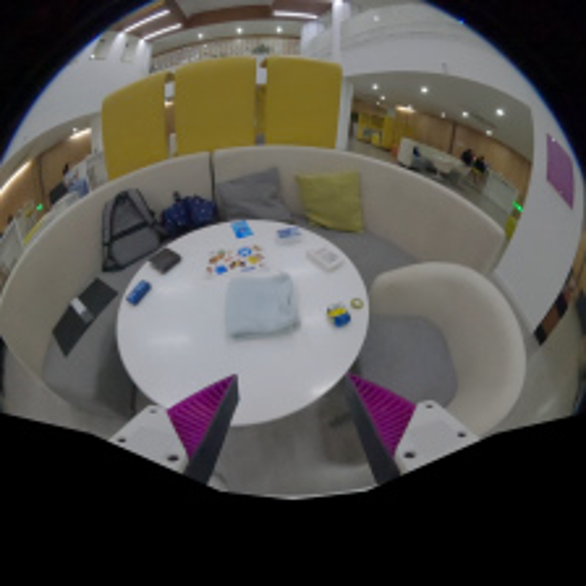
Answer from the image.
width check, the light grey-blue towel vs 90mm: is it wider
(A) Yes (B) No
(A)
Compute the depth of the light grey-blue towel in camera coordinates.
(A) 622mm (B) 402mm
(A)
